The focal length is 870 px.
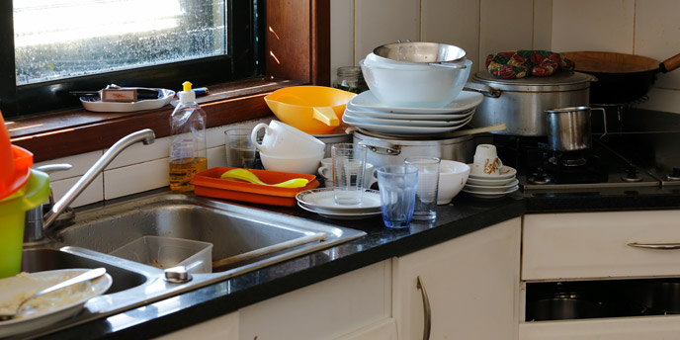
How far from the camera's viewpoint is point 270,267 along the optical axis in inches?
55.7

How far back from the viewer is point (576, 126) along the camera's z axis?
2.02 meters

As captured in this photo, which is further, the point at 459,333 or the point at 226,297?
the point at 459,333

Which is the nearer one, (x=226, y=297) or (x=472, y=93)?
(x=226, y=297)

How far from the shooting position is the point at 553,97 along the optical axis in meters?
2.14

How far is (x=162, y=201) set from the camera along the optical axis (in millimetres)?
1821

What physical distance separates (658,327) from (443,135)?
62 cm

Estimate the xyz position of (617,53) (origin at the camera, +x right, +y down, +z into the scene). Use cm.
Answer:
(84, -35, 264)

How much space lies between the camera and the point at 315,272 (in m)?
1.42

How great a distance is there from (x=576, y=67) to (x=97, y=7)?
1.41m

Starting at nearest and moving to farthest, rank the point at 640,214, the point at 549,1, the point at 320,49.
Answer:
the point at 640,214 → the point at 320,49 → the point at 549,1

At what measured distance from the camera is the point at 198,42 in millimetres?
2211

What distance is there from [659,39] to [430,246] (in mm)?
1312

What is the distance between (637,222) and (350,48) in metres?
0.87

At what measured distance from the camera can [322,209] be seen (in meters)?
1.67

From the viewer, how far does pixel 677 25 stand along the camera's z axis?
2.53 m

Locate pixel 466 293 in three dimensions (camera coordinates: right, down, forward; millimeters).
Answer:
(253, 247, 1759)

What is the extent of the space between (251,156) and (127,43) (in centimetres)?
39

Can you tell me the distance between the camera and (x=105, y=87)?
77.8 inches

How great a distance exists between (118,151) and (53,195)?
0.23 meters

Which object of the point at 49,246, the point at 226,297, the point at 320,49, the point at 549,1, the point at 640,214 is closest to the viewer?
the point at 226,297

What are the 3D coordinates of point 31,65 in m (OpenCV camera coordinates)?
(-0.65, -0.22, 1.85)

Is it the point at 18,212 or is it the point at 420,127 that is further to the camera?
the point at 420,127
